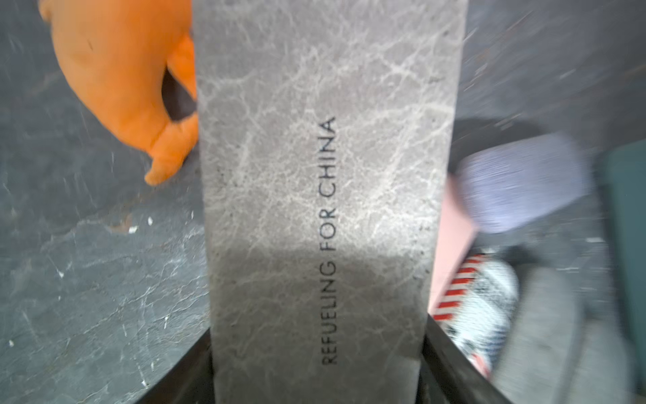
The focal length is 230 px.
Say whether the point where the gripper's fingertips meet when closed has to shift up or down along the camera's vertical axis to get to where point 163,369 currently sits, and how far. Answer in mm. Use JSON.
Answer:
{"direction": "down", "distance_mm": 81}

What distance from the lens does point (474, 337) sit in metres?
0.168

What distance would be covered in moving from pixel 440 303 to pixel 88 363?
275mm

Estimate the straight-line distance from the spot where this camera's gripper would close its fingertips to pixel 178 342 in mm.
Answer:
159

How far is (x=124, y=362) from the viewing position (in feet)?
0.581

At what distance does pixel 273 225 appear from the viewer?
0.061 metres

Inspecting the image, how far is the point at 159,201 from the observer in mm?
194

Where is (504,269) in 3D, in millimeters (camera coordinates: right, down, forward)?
(147, 57, 182)

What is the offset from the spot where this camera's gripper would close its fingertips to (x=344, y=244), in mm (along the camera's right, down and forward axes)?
(6, -37, -33)

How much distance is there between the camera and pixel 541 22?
0.869 ft

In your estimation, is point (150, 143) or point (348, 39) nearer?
point (348, 39)

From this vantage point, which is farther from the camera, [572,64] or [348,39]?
[572,64]

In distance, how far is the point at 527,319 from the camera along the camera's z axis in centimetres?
18.5

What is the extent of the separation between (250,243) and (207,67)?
0.043 meters

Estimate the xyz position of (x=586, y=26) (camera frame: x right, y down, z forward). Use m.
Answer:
(0.321, -0.188, 0.273)

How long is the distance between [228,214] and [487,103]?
28.8 centimetres

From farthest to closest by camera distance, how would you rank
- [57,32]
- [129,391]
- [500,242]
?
[500,242] → [129,391] → [57,32]

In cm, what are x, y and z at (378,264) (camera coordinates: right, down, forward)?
(1.6, 1.9, 6.4)

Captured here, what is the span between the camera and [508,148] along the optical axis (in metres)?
0.175

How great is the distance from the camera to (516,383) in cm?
17.5

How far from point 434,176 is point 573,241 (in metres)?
0.294

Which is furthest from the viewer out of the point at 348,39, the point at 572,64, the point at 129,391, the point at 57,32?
the point at 572,64

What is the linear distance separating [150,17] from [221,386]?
217mm

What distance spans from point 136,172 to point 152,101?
60 mm

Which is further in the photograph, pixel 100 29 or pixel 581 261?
pixel 581 261

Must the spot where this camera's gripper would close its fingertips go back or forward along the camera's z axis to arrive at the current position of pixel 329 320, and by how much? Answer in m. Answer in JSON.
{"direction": "back", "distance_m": 0.030}

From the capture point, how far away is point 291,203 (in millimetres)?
61
